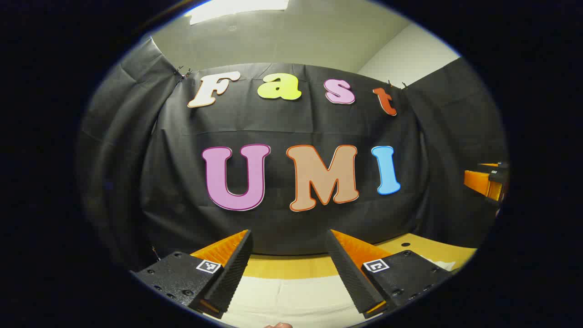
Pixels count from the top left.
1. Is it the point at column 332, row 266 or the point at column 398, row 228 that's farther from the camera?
the point at column 398, row 228
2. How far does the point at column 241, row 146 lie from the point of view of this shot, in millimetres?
551mm
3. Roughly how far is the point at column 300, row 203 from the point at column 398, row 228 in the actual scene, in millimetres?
557mm
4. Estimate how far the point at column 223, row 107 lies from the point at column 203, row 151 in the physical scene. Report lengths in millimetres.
256mm
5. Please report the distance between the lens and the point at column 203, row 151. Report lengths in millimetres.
540mm
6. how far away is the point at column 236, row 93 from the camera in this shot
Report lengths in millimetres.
601mm
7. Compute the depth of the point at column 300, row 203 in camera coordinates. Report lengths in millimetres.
540mm
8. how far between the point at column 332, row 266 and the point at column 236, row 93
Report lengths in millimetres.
1001mm
